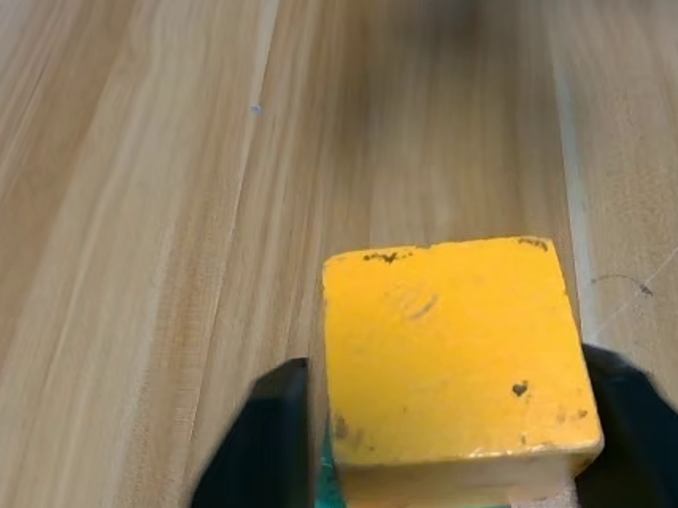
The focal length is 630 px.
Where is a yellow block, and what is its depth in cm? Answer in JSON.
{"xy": [456, 369], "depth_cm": 10.1}
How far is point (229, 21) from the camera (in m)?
0.32
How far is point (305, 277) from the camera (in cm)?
24.9
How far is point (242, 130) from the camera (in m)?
0.29
